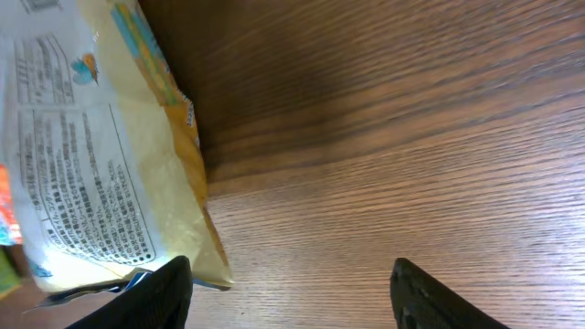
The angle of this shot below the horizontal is 61°.
